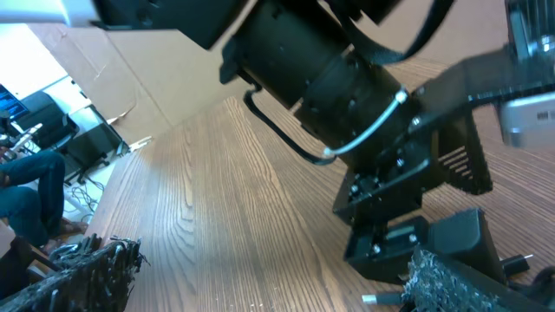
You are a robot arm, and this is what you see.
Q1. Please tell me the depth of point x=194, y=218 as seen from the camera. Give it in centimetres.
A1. 47.9 cm

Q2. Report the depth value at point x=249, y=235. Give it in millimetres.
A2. 393 mm

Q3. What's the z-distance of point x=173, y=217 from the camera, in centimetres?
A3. 50.7 cm

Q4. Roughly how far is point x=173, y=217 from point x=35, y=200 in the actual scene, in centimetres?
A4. 155.6 cm

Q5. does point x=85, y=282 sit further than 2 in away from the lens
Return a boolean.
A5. True

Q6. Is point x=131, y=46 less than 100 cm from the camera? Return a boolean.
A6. True

